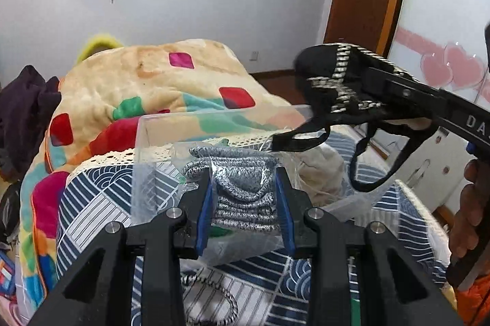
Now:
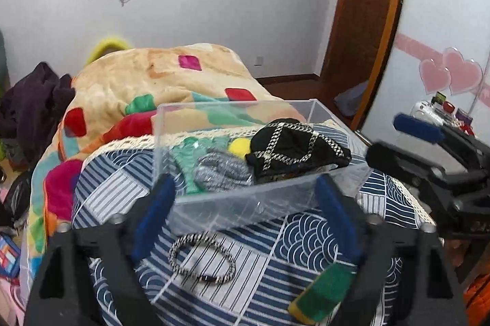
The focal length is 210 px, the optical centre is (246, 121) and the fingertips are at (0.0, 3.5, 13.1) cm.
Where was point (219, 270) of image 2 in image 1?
[219, 312]
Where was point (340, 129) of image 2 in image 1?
[348, 135]
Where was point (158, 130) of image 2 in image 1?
[137, 148]
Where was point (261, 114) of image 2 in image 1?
[260, 117]
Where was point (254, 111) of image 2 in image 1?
[251, 114]
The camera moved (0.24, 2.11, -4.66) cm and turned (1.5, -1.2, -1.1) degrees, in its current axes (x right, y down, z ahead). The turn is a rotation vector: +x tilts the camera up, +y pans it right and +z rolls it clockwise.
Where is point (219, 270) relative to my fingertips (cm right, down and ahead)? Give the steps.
Match in image 1: (219, 312)
Lens distortion: too large to triangulate
Estimated depth ~ 16.6 cm
Right of the camera ~ -2.6 cm
Down from the camera ~ 14.6 cm
Offset = (right, down, depth) - fingertips = (-2.6, 14.6, 16.6) - (0.0, 3.5, 13.1) = (-2.6, 11.1, 3.5) cm
Is that point where the fingertips would close? no
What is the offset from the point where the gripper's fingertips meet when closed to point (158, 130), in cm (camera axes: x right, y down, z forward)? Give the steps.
Match in image 1: (137, 148)
Lens distortion: too large to triangulate
Estimated depth ~ 22.5 cm
Right of the camera ~ -10.0 cm
Down from the camera ~ 1.0 cm
Offset = (right, down, depth) - fingertips = (-10.0, 1.0, 22.5) - (0.0, 3.5, 13.1) = (-10.0, -2.5, 9.4) cm
Is that point where the fingertips would close? no
